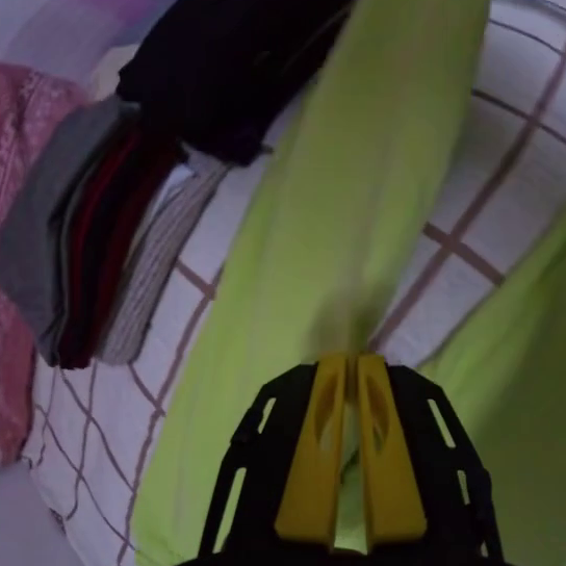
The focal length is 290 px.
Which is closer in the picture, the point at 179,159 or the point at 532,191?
the point at 532,191

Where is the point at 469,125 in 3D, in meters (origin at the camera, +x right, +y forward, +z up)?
(0.181, 0.250, 0.180)

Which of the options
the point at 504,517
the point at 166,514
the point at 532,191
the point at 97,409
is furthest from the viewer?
the point at 97,409

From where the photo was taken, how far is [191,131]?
11.81 inches

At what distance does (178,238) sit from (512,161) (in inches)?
15.26

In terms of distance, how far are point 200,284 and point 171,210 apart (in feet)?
0.324

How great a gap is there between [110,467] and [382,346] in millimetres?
524

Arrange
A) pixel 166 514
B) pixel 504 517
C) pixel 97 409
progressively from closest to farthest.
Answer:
pixel 504 517
pixel 166 514
pixel 97 409

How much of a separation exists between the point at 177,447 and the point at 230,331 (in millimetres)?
175

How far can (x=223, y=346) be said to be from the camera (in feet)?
1.050

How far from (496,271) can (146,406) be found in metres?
0.466

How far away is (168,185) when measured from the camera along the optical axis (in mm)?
342

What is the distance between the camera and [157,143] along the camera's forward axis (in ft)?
0.984

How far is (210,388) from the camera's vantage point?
12.59 inches

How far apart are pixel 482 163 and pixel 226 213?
0.290 meters

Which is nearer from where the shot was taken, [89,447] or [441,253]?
[441,253]

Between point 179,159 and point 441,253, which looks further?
point 179,159

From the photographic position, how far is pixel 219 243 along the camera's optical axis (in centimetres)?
36.2

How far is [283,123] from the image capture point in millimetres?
361

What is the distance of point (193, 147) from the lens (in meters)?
0.360

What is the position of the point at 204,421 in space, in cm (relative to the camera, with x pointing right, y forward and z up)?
(-9.9, 31.4, -15.7)

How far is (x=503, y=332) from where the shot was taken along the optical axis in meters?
0.194

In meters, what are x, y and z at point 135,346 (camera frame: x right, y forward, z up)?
(-0.216, 0.393, -0.080)
